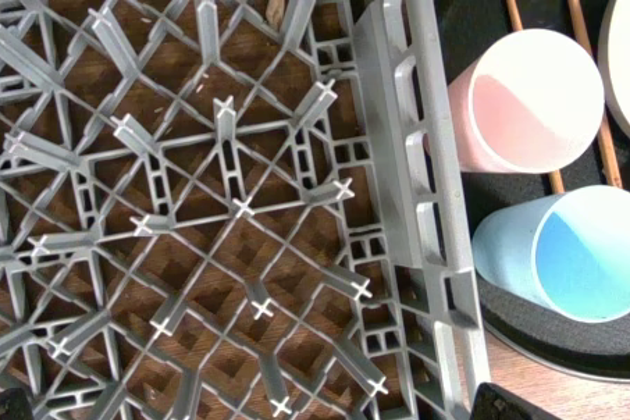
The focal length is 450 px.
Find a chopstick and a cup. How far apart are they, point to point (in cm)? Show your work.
Chopstick: pixel (608, 160), depth: about 32.9 cm
Cup: pixel (568, 248), depth: about 29.7 cm
Gap in the image plane: about 8.4 cm
Depth gap = 32.9 - 29.7 = 3.2 cm
Total distance = sqrt(gap in the image plane^2 + depth gap^2) = sqrt(8.4^2 + 3.2^2) = 9.0 cm
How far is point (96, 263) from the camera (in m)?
0.309
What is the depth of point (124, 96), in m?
0.306
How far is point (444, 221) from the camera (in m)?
0.235
